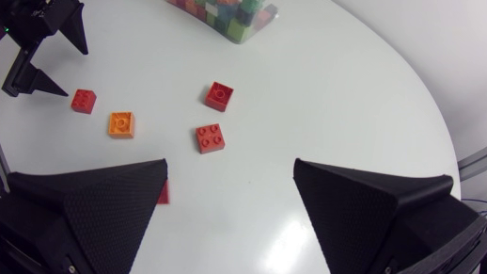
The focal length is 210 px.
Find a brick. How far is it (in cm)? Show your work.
Position in the image: (211, 142)
Endpoints: (206, 125), (213, 151)
Size in pixels = √((213 - 206)² + (151 - 125)²) = 27 px
Real size ≈ 3.5 cm
Distance = focal length · real size / size in pixels = 210 · 3.5 / 27 = 27.2 cm
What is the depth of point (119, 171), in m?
0.075
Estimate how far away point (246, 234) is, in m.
0.242
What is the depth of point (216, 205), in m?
0.254
